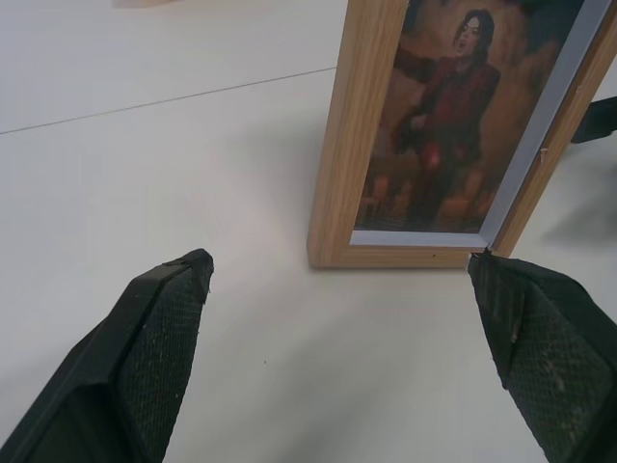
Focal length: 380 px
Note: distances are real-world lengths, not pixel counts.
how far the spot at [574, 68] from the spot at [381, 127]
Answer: 8.5cm
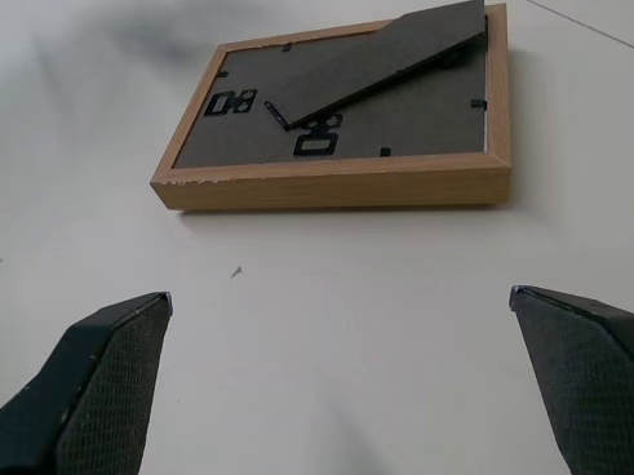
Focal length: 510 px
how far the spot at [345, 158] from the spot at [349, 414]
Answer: 11.1cm
